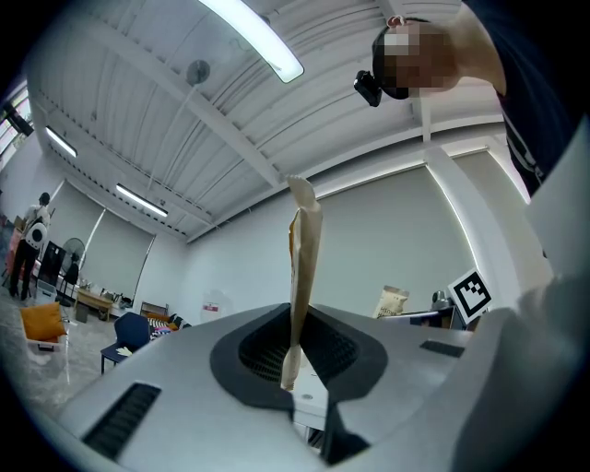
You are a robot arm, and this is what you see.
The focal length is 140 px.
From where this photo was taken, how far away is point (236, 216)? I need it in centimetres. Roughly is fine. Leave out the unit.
271
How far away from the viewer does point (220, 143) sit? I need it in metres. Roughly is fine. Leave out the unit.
1.52
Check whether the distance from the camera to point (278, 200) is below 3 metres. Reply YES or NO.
YES
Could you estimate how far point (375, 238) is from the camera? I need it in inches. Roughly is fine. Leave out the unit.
49
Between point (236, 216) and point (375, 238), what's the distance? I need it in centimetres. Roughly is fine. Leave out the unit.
249
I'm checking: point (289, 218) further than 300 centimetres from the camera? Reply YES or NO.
NO
